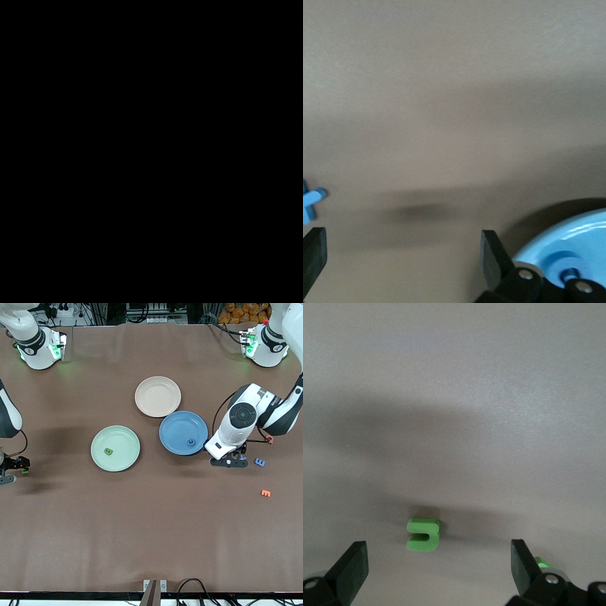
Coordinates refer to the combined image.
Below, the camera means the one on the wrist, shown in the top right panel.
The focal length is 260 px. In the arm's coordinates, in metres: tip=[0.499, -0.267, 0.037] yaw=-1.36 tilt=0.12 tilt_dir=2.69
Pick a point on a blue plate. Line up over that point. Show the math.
Blue plate: at (602, 232)
Going straight down, the gripper lands at: (411, 211)
Error right in the image ≈ 0.142 m
Error up in the image ≈ -0.013 m
Image right, in the arm's axes = (cos(yaw), sin(yaw)) = (cos(-1.36), sin(-1.36)) = (0.209, -0.978)
Image up, in the arm's axes = (-sin(yaw), cos(yaw)) = (0.978, 0.209)
Move = error right × image right + error up × image up = 0.142 × (0.209, -0.978) + (-0.013) × (0.978, 0.209) = (0.017, -0.142) m
Target = tip + move = (0.499, -0.267) + (0.017, -0.142) = (0.516, -0.409) m
Length of the move = √(0.017² + (-0.142)²) = 0.143 m
Lined up before the move (within 0.02 m)? 0.143 ≥ 0.02, so no
